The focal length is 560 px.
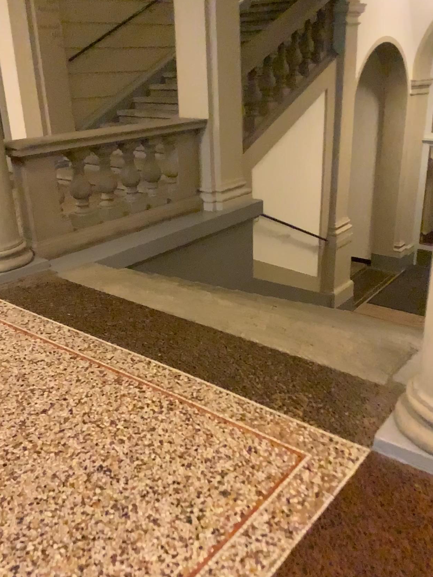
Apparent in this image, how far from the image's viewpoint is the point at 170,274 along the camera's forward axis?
4529mm

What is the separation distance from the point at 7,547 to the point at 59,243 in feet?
9.48

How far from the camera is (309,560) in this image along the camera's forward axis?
5.50 ft

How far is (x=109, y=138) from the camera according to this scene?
4.46m

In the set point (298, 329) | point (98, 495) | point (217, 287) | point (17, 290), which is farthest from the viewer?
point (217, 287)

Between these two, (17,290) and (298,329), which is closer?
(298,329)

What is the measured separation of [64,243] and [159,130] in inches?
51.0

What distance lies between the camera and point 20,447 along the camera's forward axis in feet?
7.24

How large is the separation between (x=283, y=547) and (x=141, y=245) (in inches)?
130

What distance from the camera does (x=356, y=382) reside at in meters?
2.57

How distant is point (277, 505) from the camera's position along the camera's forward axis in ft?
6.18

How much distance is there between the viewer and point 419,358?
80.5 inches

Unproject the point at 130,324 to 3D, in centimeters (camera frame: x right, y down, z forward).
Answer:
(-49, 21, 321)

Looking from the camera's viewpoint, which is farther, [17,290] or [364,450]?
[17,290]

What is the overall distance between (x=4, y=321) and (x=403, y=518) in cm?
242

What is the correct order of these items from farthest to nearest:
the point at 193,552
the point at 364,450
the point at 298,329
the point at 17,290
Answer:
the point at 17,290
the point at 298,329
the point at 364,450
the point at 193,552

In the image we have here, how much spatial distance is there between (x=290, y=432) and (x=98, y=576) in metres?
0.91

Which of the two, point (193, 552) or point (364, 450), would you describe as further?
point (364, 450)

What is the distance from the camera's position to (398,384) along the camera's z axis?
2522 mm

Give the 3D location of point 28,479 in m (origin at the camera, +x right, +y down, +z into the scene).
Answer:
(-0.69, 0.69, 2.04)

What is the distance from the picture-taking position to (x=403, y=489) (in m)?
1.94

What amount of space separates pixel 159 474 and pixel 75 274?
223cm

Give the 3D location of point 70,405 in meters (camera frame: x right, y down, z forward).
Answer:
(-0.65, 0.52, 2.47)
